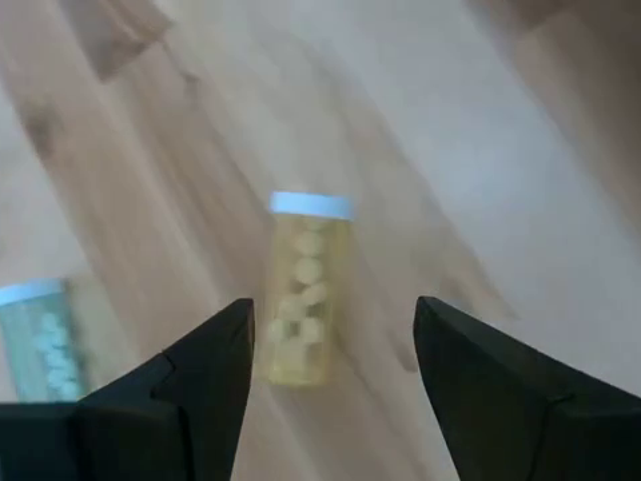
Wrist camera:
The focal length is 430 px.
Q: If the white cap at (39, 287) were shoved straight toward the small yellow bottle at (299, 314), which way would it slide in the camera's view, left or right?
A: right
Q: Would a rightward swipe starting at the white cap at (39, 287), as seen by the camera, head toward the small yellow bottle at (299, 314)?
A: yes
